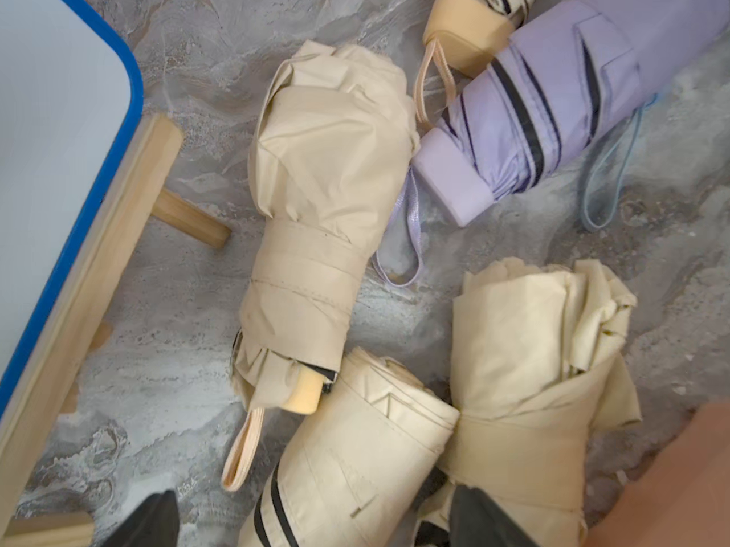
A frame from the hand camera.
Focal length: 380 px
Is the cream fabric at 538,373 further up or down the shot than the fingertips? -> up
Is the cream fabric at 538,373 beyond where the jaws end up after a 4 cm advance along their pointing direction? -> yes
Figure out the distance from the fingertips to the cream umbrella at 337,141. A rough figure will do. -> 14 cm
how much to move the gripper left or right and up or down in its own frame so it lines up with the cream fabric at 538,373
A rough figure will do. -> right: 10 cm, down: 2 cm
